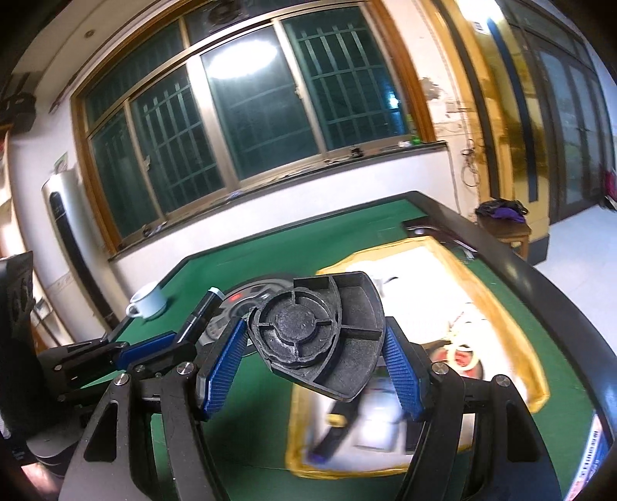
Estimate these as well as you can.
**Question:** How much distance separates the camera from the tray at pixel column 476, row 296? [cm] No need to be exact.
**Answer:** It's about 21 centimetres away.

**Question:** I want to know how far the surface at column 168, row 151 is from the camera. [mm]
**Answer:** Somewhere near 1426 millimetres.

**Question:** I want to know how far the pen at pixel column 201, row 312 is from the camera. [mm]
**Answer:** Around 153 millimetres.

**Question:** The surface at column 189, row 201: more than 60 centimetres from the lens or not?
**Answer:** Yes.

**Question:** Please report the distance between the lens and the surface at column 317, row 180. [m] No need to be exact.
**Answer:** It's roughly 1.33 metres from the lens.

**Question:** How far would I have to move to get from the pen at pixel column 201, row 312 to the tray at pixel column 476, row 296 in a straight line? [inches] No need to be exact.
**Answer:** It comes to 10 inches.

